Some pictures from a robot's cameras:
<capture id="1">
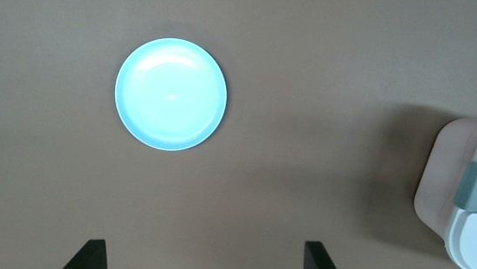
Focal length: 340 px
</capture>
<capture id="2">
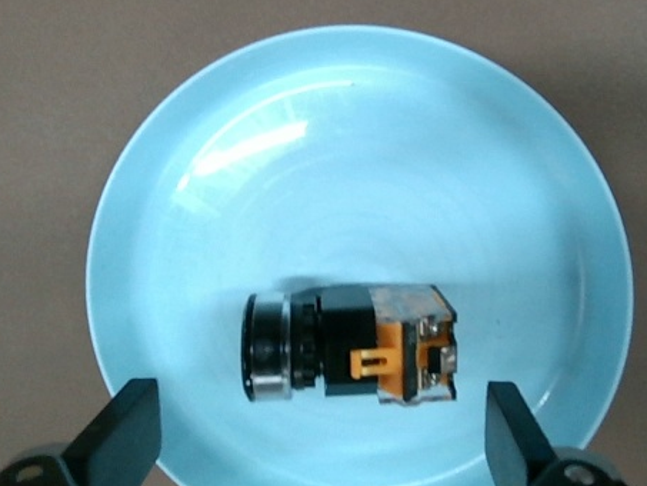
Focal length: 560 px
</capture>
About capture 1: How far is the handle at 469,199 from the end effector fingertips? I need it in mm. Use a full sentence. The handle at 469,199 is located 431 mm from the end effector's fingertips.
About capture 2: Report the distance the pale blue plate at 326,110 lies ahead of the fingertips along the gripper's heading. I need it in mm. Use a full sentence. The forward offset of the pale blue plate at 326,110 from the gripper's fingertips along the approach axis is 35 mm.
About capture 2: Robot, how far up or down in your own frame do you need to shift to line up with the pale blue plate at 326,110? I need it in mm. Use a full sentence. To bring the jaws onto the pale blue plate at 326,110 vertically in the wrist view, the gripper should travel 91 mm up.
